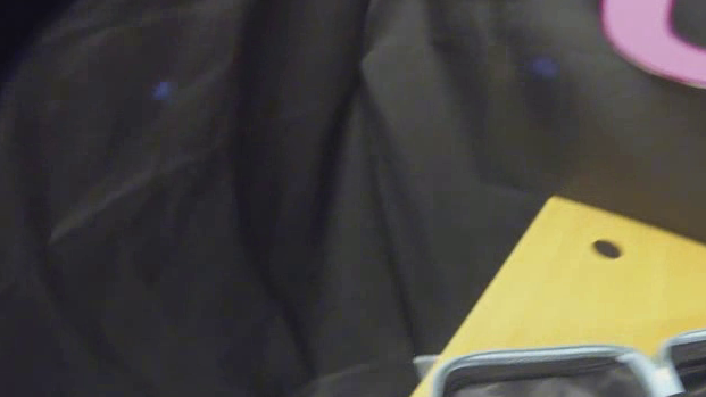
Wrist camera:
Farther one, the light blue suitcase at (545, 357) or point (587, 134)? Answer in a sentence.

Between the light blue suitcase at (545, 357) and point (587, 134), the greater distance from the camera belongs to point (587, 134).

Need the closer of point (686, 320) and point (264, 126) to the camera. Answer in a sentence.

Comparing how far point (686, 320) and point (264, 126) are from the camera, the nearer is point (686, 320).

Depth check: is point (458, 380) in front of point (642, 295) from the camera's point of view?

yes

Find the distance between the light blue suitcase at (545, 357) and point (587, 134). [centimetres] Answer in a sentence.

The real-world distance between the light blue suitcase at (545, 357) and point (587, 134) is approximately 45 cm.

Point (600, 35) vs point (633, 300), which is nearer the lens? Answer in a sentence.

Between point (600, 35) and point (633, 300), the one more in the foreground is point (633, 300).

